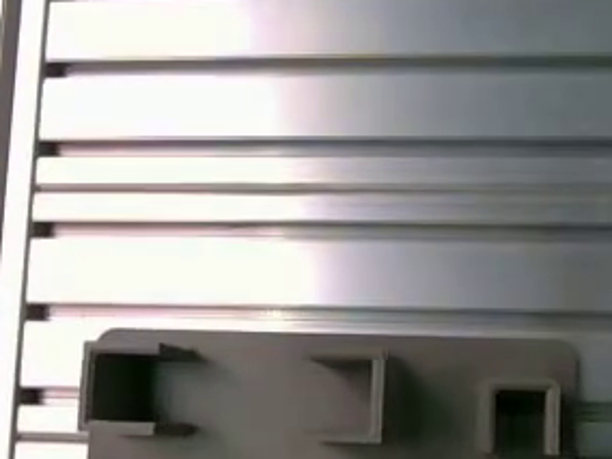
- Taking depth into account, what's the distance between pixel x=9, y=244 and the fixture plate located at x=274, y=457? Round it.
- around 16cm
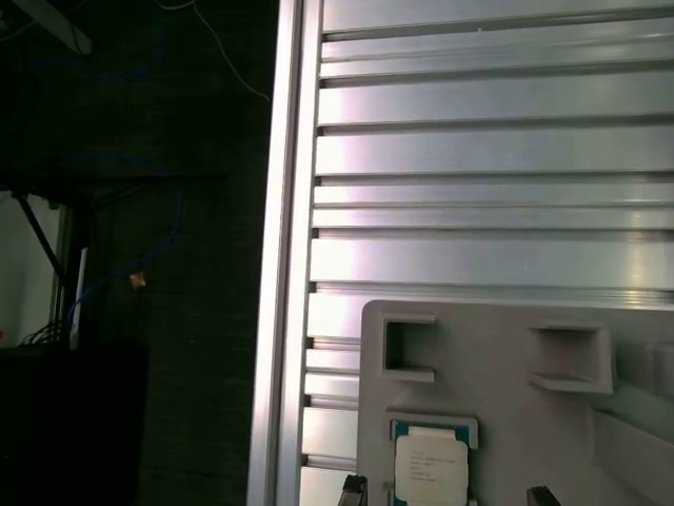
- Taking depth into account, what's the distance between pixel x=112, y=40 and pixel x=237, y=89? Round it.
- around 43cm
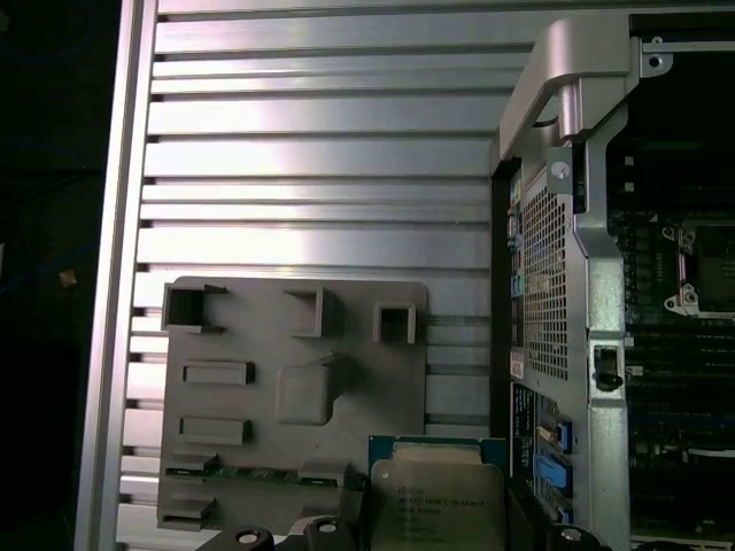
- Taking depth into account, what's the distance between the cpu located at x=436, y=499 and pixel x=219, y=152? Round it.
- around 34cm
